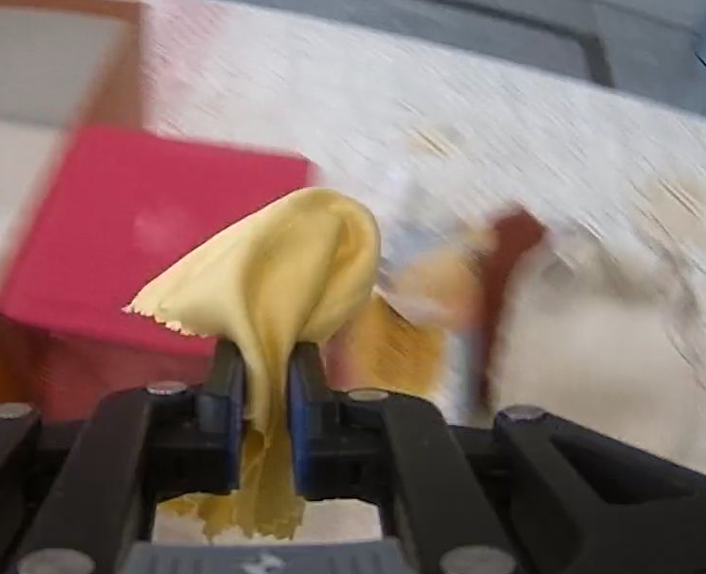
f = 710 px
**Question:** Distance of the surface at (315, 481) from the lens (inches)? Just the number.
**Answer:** 4.0

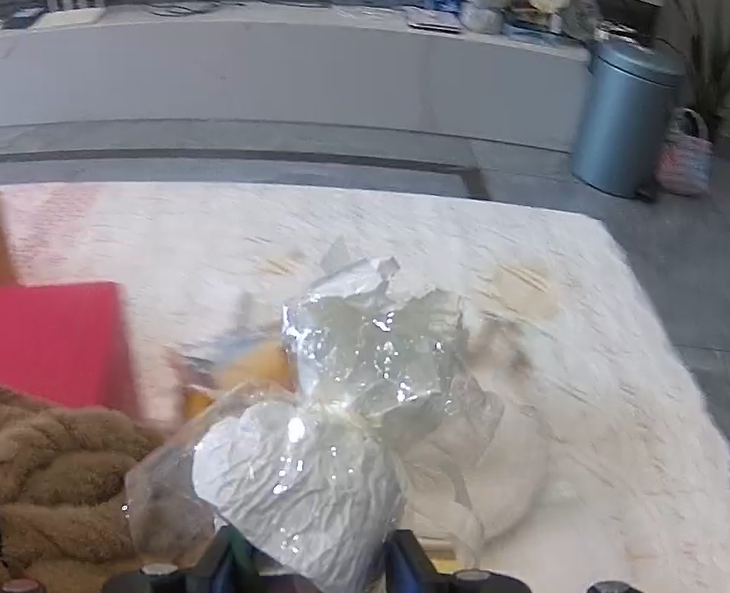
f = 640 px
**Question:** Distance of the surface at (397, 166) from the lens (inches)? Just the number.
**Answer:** 65.2

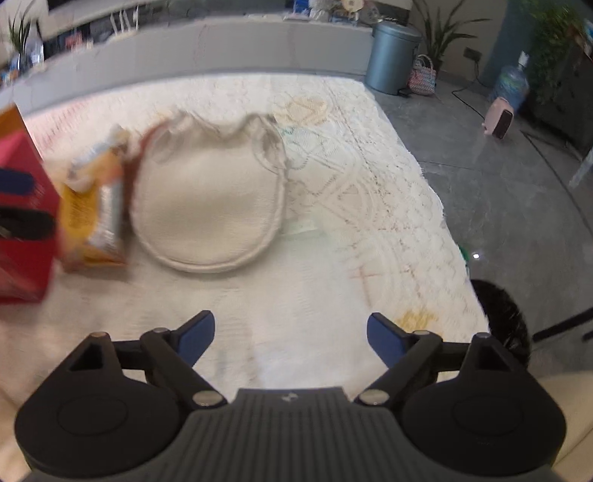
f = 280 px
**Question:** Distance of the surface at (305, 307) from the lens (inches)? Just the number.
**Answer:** 8.4

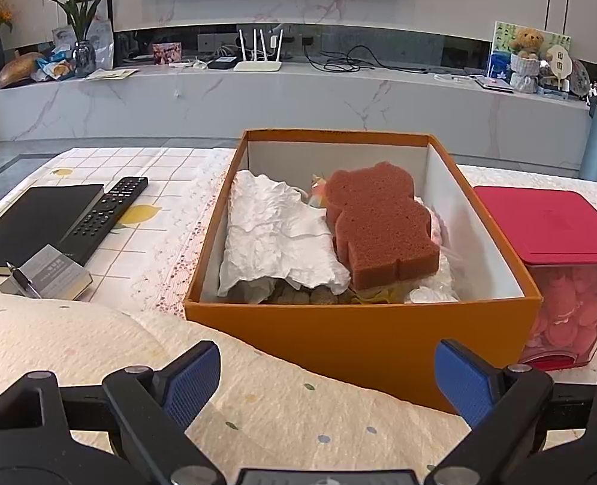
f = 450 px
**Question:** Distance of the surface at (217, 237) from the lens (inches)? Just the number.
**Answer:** 13.0

